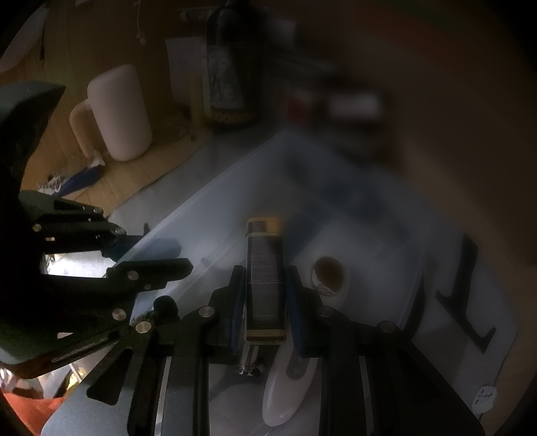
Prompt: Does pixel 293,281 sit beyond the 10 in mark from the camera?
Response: no

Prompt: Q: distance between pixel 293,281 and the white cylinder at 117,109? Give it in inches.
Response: Around 12.2 in.

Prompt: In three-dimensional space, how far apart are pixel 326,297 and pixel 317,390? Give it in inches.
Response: Estimated: 3.4 in.

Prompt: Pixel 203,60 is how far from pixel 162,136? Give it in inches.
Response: It's about 6.2 in.

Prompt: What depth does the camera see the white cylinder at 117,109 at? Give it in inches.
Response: That's 8.2 in.

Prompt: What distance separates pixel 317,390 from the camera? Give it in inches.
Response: About 4.9 in.

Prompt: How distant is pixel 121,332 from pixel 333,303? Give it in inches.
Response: My estimate is 5.3 in.

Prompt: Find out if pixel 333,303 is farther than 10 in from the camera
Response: no

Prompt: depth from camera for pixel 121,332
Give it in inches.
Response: About 2.8 in from the camera.

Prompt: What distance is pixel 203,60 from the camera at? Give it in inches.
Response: Somewhere near 9.1 in.

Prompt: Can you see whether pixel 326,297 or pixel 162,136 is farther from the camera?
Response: It would be pixel 162,136.

